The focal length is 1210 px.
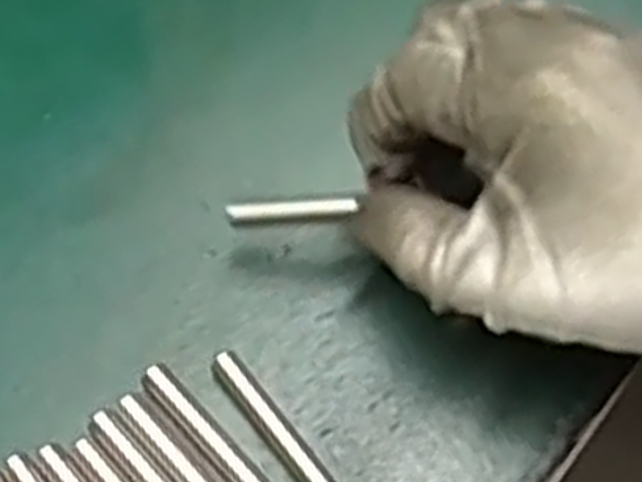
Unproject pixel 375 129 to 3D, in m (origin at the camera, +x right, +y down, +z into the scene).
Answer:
(0.014, -0.028, 0.305)

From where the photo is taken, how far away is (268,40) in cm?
37.6

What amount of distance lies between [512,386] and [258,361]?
70 mm

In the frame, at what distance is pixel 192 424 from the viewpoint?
32.2 centimetres

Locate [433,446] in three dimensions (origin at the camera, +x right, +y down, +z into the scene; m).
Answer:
(0.030, 0.055, 0.322)

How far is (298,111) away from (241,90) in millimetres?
19

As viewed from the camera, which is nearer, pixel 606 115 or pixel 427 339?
pixel 606 115

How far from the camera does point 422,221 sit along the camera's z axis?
29.3 centimetres

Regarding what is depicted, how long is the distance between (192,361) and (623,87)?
13.6 cm

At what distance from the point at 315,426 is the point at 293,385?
0.013m

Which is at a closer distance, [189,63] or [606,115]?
[606,115]

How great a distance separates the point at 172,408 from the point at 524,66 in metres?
0.129

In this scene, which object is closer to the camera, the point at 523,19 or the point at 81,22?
the point at 523,19

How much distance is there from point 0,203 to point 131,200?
38mm

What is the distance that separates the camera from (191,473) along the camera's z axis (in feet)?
1.037

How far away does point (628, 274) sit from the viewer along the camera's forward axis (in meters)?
0.269

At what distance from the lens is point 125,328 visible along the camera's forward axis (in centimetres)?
33.7

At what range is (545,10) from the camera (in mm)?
301

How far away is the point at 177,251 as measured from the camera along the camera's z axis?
347 mm

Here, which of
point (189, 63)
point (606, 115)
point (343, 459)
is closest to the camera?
point (606, 115)

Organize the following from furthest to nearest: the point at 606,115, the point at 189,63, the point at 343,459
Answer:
the point at 189,63
the point at 343,459
the point at 606,115

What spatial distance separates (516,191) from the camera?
275mm

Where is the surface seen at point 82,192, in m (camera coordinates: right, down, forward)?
(-0.070, -0.014, 0.357)
